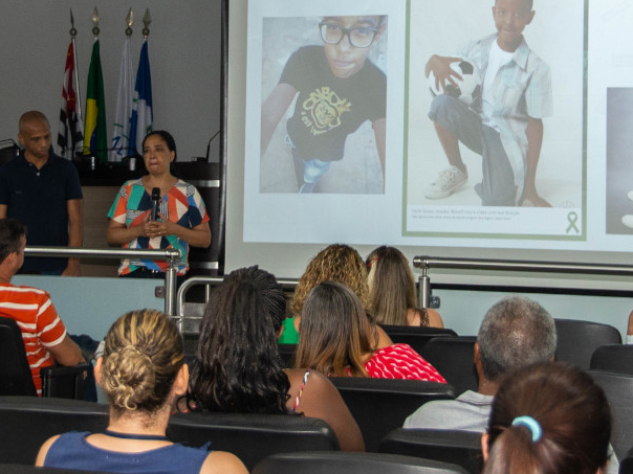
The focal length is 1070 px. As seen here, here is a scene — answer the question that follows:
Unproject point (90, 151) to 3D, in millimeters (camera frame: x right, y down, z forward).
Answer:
(-2226, -847, 10462)

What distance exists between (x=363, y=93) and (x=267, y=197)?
74cm

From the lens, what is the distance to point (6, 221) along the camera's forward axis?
393cm

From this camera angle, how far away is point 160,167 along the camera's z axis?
5.59 metres

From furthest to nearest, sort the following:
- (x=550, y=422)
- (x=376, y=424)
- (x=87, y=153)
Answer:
1. (x=87, y=153)
2. (x=376, y=424)
3. (x=550, y=422)

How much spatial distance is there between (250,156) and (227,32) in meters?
0.66

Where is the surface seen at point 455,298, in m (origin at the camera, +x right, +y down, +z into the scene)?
(0.67, 0.30, 5.19)

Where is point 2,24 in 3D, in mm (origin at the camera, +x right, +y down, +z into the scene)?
(-3363, -2279, 11337)

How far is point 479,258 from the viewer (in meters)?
5.13

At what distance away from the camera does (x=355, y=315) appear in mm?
3021

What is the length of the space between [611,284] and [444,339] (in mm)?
2170

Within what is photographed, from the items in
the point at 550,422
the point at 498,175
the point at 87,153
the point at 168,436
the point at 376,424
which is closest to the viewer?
the point at 550,422

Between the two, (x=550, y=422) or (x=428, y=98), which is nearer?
(x=550, y=422)

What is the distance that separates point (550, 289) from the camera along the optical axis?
5355mm

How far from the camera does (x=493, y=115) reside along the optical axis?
17.6 ft

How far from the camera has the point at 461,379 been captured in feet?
11.3

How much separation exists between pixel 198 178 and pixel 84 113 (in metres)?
3.64

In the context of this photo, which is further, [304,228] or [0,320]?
[304,228]

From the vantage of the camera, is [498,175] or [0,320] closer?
[0,320]

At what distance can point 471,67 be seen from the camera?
5366mm

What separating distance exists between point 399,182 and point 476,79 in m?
0.64

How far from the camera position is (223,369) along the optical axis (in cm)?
252

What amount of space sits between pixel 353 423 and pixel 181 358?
25.4 inches
